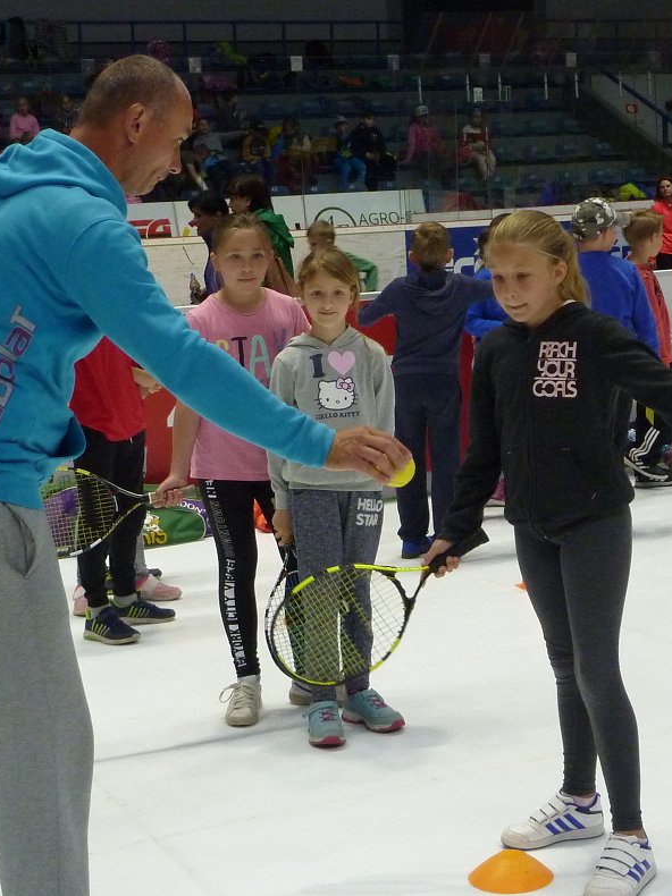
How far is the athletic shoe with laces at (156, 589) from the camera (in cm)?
635.5
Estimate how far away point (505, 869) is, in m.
3.201
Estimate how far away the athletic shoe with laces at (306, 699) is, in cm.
469.5
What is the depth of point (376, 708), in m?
4.414
